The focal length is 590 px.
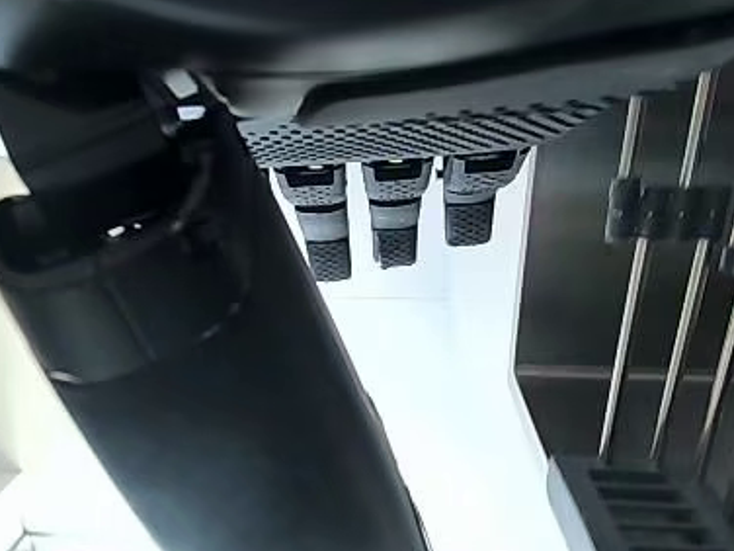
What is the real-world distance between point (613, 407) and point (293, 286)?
0.35 m

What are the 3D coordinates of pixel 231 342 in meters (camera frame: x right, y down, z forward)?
(-0.016, 0.008, 0.065)

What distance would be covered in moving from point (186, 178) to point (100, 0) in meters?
0.02

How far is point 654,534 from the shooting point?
319mm

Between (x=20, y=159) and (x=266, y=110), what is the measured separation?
0.03 meters

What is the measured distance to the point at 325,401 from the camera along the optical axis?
0.236 feet

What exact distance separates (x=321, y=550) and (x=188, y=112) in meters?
0.06

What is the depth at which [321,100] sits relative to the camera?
0.215ft

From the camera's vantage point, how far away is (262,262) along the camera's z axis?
0.220ft

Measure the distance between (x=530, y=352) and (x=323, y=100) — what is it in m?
0.49

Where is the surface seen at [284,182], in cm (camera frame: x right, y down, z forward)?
(-2.1, -2.3, 14.6)

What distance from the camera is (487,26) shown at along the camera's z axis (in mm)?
56

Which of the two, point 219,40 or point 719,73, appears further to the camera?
point 719,73

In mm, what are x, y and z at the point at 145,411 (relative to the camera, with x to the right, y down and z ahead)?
(-26, 16, 66)

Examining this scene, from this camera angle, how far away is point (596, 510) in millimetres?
337

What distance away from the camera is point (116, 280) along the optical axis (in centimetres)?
5.8

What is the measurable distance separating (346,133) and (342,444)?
0.04 metres

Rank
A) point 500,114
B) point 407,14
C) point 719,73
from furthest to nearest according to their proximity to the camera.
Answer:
point 719,73
point 500,114
point 407,14

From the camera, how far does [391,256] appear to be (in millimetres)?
187

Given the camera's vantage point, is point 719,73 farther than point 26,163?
Yes

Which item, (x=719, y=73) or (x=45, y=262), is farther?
(x=719, y=73)

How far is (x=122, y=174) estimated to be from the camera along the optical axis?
6.0 centimetres

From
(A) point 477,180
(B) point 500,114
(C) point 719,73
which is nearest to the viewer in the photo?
(B) point 500,114
